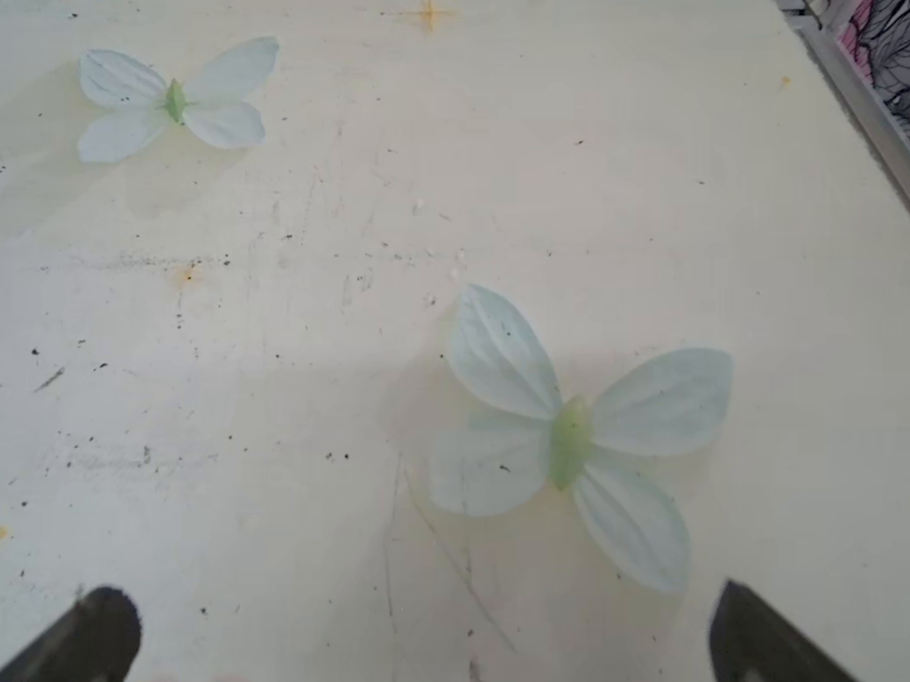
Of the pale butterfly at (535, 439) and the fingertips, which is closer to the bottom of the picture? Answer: The fingertips
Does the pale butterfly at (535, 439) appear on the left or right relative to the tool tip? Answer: Right
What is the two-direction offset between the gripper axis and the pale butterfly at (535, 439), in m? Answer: Right by 0.042 meters, down by 0.049 meters
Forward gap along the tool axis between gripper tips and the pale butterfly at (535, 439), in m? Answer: 0.094 meters
